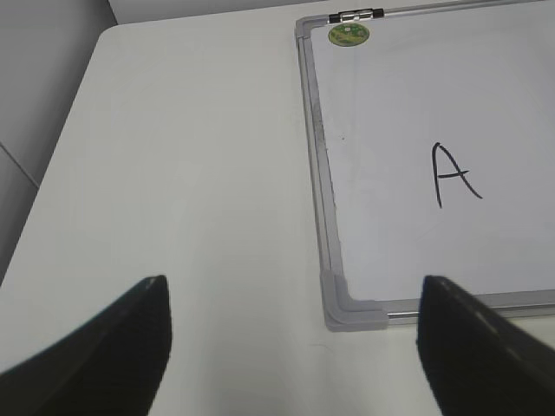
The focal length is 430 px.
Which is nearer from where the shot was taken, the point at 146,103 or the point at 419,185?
the point at 419,185

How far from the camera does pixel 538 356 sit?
0.078 metres

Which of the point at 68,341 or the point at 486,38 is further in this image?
the point at 486,38

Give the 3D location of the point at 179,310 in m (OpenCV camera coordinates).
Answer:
(-0.083, 0.099, 0.361)

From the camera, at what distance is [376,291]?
35.1 centimetres

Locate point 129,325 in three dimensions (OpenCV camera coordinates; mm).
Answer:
(-32, 29, 94)

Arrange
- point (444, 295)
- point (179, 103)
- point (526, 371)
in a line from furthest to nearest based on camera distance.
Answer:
point (179, 103), point (444, 295), point (526, 371)

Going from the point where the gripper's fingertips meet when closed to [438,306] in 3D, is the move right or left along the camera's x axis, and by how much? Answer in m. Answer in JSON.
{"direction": "right", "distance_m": 0.037}

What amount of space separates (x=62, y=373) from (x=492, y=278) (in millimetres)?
348

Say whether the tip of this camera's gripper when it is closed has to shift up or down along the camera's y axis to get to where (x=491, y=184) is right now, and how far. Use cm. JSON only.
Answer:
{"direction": "up", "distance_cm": 4.1}

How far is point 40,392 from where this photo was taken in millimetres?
68

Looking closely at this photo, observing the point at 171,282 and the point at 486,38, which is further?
the point at 486,38

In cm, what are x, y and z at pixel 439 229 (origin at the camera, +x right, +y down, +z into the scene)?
(14.3, 3.1, 38.0)

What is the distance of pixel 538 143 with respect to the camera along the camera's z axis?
1.401ft

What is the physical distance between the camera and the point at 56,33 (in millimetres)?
579

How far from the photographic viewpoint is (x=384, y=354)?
1.059ft

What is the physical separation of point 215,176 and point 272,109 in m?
0.114

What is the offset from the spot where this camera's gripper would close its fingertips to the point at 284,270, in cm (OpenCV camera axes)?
(0.4, 3.6, 25.2)

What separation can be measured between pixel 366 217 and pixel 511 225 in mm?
123

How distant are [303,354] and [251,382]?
4.3cm

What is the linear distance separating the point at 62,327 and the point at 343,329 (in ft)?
0.773

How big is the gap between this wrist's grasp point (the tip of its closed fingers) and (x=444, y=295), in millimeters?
42

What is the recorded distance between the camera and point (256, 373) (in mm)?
324

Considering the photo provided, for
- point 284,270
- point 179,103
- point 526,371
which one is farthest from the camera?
point 179,103

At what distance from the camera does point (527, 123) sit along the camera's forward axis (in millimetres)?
445

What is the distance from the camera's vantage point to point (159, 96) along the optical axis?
0.541 metres

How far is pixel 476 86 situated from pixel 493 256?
0.221m
